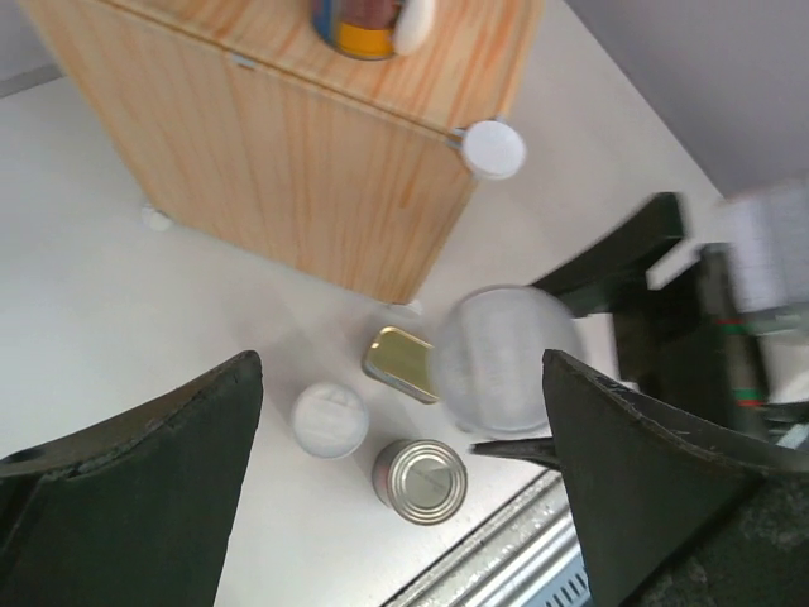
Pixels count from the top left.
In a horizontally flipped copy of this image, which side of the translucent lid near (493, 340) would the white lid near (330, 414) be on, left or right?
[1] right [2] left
1
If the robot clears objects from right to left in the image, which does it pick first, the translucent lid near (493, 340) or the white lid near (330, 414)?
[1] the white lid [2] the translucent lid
2
